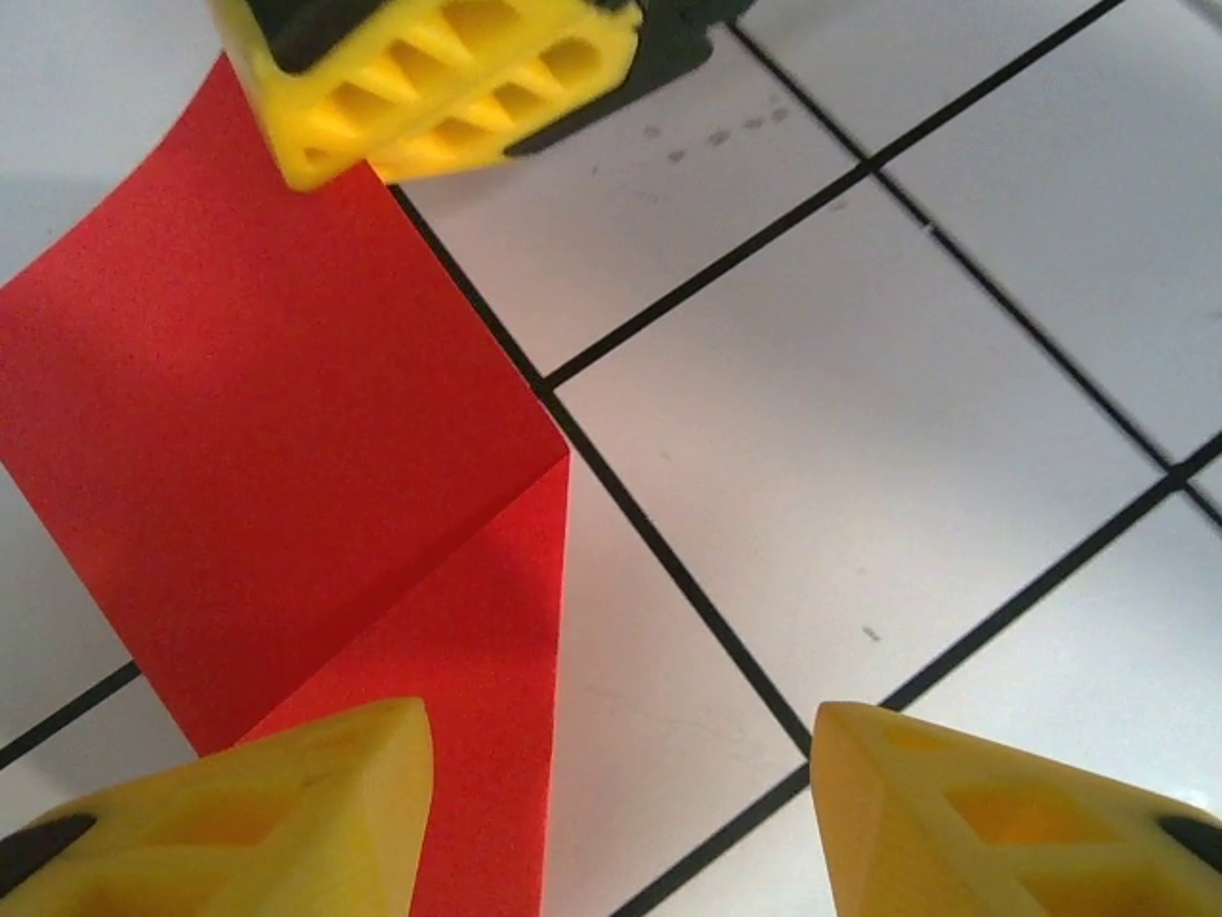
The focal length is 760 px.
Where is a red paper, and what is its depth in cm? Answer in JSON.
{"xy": [273, 438], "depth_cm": 12.5}
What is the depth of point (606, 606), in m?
0.162
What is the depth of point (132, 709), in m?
0.161
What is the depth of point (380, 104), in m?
0.105
